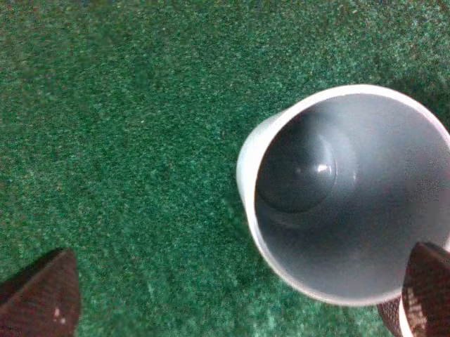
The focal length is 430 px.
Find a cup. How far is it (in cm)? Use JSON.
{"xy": [342, 175], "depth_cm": 23.5}
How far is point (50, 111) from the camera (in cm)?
23.2
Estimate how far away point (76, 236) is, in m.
0.238
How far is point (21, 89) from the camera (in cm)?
23.1
